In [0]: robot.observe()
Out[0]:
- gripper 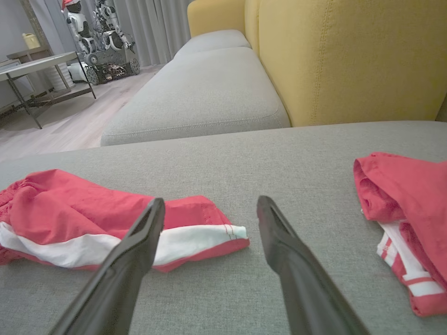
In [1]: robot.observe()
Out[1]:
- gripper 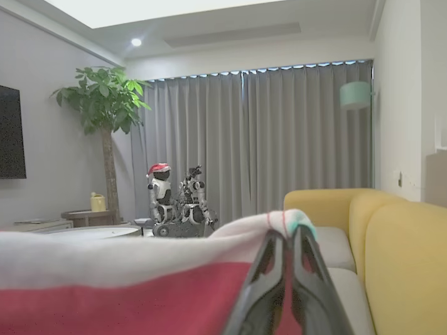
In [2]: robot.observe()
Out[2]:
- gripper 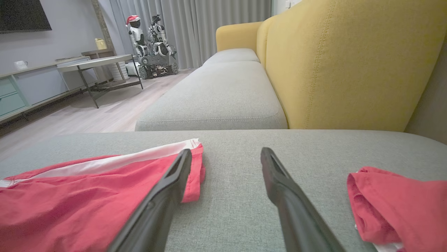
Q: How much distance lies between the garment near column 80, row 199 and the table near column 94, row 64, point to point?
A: roughly 2.133 m
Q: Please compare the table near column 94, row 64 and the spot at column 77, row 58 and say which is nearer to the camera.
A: the table near column 94, row 64
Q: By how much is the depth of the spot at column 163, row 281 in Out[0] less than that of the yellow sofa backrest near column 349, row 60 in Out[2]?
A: 0.179 m
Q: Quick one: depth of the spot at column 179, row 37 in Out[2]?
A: roughly 3.335 m
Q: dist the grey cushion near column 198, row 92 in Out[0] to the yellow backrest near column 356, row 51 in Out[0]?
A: roughly 0.430 m
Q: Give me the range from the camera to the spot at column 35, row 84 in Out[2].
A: roughly 1.724 m
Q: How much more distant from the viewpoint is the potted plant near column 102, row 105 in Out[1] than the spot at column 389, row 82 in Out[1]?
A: roughly 1.032 m
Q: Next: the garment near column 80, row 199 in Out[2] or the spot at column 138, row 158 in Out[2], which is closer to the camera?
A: the garment near column 80, row 199 in Out[2]
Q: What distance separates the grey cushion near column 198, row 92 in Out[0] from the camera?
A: roughly 0.738 m
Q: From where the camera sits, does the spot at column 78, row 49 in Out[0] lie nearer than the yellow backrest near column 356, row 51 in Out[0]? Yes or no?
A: no
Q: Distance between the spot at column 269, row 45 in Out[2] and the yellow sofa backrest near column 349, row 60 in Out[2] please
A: roughly 0.860 m
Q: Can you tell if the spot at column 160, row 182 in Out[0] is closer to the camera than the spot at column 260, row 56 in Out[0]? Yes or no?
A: yes
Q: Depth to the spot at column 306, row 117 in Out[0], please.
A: roughly 0.585 m
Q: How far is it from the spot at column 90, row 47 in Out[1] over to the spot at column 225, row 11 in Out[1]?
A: roughly 1.589 m
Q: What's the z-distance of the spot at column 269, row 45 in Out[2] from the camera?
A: roughly 1.125 m
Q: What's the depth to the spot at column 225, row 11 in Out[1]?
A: roughly 3.194 m
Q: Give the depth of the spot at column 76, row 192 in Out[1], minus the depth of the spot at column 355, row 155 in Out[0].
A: 3.024 m
